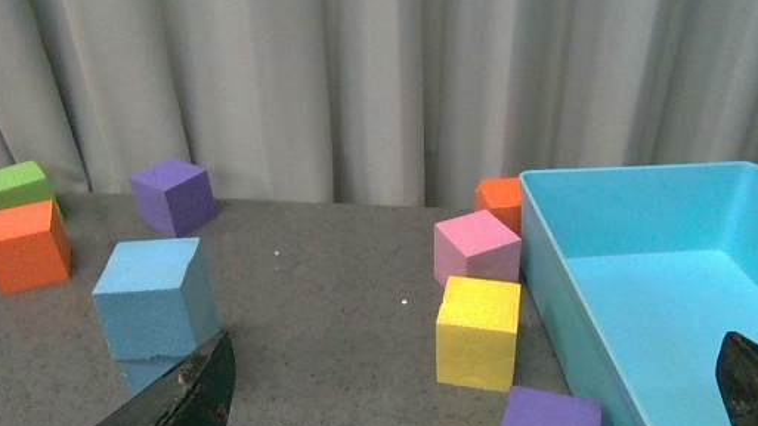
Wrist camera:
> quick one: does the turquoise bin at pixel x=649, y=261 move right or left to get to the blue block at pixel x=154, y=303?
left
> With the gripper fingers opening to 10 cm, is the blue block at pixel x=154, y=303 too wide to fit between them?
no
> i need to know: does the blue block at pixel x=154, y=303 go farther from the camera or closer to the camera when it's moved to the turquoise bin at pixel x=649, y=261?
farther
